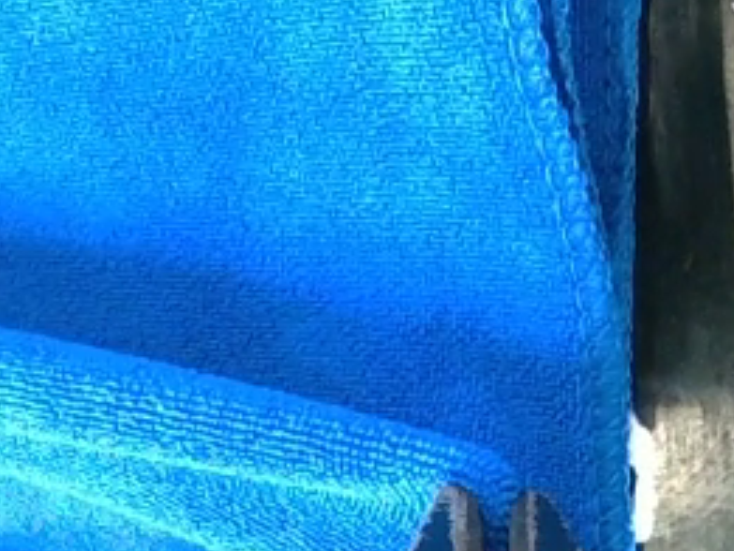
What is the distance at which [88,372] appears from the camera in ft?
0.560

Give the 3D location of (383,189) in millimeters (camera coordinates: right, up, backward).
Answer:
(3, 13, -176)

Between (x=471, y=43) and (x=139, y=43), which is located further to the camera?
(x=139, y=43)

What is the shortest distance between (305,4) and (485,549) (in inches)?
3.49

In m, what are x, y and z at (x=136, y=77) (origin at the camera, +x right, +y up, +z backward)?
(-0.039, 0.034, -0.199)

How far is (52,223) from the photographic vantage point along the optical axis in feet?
0.724

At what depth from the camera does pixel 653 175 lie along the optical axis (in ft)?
0.561

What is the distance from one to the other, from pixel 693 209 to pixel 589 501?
1.93 inches

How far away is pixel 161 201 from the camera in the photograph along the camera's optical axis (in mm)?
204

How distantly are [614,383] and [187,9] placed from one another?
0.092 m

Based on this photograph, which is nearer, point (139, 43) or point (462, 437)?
point (462, 437)

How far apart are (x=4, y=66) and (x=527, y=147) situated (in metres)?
0.108

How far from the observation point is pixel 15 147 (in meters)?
0.222

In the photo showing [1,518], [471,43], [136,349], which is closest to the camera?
[471,43]

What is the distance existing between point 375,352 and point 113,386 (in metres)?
0.040

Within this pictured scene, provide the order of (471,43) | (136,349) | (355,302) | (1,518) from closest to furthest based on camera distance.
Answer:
(471,43), (355,302), (136,349), (1,518)

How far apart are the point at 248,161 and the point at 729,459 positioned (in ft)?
0.311

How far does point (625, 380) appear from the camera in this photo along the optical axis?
0.517ft

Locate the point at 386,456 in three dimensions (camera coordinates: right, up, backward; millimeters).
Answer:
(3, -25, -151)

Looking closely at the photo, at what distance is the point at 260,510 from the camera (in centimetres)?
18.1

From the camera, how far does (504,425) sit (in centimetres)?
16.4

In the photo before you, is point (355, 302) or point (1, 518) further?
point (1, 518)

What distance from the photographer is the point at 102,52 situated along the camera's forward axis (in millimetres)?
201
